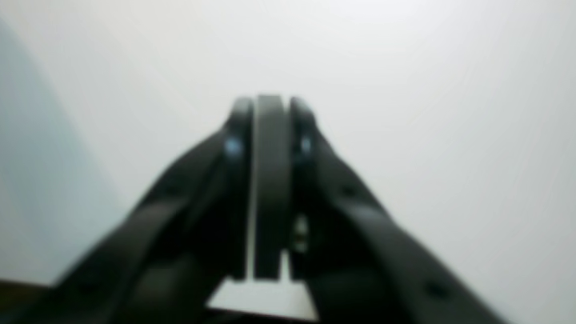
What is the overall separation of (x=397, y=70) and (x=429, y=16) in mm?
26

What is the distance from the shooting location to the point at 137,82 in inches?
9.58

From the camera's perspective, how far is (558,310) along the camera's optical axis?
0.557 feet

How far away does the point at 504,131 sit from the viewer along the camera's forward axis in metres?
0.179

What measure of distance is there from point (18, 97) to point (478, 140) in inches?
10.75

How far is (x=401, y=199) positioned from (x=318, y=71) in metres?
0.070

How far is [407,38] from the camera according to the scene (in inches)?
7.60

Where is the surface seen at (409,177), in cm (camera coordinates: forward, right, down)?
(19.0, 5.1, 0.6)

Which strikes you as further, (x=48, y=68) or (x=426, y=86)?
(x=48, y=68)

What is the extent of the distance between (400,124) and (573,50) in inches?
2.74

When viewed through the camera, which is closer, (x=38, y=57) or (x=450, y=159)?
(x=450, y=159)

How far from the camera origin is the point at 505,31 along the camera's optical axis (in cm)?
18.0

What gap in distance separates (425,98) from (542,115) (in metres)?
0.044

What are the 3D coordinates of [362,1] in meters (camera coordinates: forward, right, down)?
(0.200, 0.034, -0.074)

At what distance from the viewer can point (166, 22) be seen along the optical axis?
0.780 ft

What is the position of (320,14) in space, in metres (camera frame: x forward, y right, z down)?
(0.207, 0.015, -0.070)

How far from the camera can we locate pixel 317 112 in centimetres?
20.5

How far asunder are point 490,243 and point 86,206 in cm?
21.3

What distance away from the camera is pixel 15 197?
27.1 cm

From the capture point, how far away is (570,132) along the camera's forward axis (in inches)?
6.76
